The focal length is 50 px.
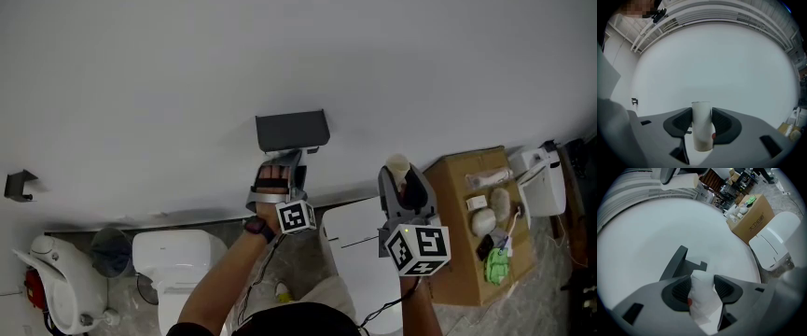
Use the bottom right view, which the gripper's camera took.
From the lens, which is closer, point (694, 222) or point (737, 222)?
point (694, 222)

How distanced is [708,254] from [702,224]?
0.312 m

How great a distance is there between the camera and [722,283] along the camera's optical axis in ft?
0.212

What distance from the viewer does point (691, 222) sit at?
1.200ft

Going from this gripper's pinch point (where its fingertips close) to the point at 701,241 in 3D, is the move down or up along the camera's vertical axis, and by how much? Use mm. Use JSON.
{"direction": "up", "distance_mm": 111}

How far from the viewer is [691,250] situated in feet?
0.760

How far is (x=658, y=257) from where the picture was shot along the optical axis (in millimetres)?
153

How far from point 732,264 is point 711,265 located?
0.543 feet

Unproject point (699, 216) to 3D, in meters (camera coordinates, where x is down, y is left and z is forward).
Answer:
(-0.417, 0.033, 0.515)

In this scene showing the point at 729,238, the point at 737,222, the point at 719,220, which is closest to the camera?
the point at 729,238

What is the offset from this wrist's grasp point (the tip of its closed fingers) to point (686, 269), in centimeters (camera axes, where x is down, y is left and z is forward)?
(1.2, 6.5, 6.2)

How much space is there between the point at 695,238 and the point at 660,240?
0.605 ft

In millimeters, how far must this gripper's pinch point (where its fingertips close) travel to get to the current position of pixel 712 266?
127

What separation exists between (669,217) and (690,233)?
253 millimetres

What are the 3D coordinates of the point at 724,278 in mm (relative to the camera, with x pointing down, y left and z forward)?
(42, -35, 67)

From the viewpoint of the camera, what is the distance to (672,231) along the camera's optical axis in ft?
0.804

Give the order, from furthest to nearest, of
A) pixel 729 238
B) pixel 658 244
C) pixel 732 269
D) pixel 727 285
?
pixel 729 238
pixel 732 269
pixel 658 244
pixel 727 285

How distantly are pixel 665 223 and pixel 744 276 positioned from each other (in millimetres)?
681

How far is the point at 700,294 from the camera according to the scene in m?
0.069

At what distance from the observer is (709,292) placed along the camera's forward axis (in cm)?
7.1

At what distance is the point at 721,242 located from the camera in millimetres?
379

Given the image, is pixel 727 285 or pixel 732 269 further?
pixel 732 269

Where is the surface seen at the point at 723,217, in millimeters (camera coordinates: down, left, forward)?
(-1001, -634, 1196)

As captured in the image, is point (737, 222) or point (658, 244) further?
point (737, 222)

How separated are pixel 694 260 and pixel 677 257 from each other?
11.5 centimetres

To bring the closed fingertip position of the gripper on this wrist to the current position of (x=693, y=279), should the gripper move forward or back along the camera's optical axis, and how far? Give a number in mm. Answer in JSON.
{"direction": "back", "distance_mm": 24}

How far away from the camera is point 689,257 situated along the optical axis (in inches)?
8.21
